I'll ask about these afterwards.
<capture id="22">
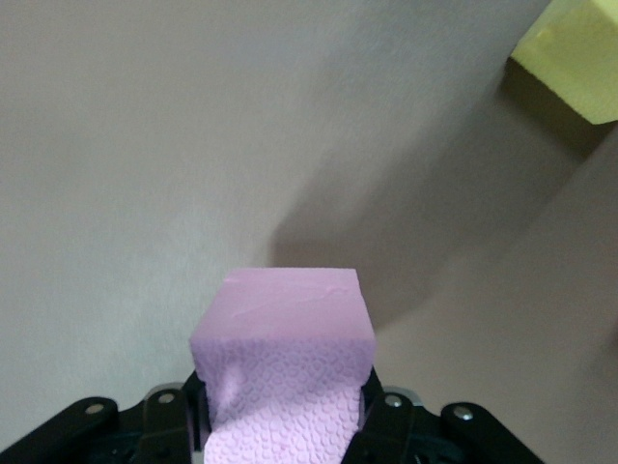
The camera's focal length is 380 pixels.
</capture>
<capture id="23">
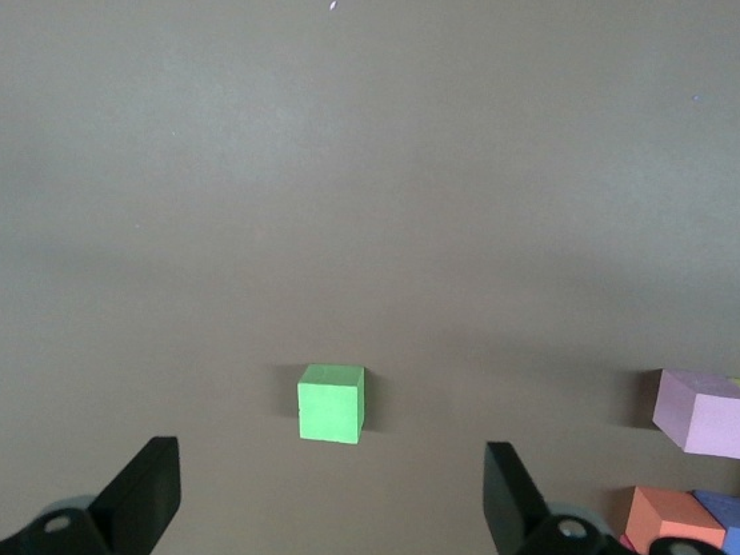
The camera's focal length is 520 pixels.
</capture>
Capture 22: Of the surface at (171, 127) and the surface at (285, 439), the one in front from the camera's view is the surface at (285, 439).
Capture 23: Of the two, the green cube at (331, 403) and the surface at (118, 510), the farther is the green cube at (331, 403).
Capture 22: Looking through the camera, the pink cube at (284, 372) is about 11.8 centimetres away.
